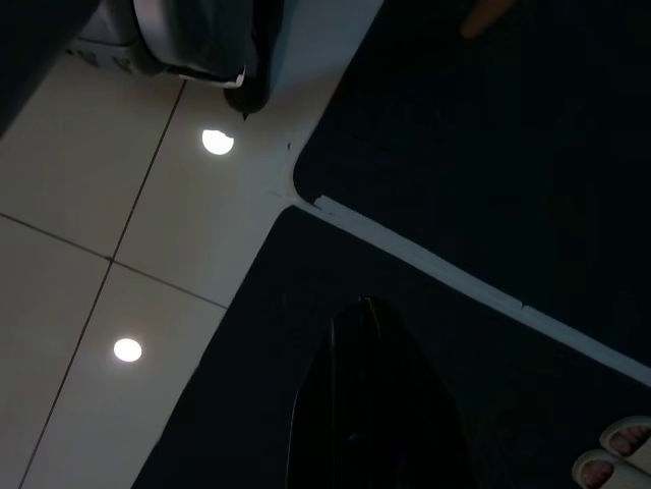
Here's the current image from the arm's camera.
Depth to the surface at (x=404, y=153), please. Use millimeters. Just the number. 613
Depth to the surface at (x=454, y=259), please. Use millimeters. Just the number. 655
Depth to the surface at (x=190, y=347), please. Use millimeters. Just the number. 709
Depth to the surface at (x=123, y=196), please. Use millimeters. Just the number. 641
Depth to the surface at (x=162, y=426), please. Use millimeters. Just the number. 743
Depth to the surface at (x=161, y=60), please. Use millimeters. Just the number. 272
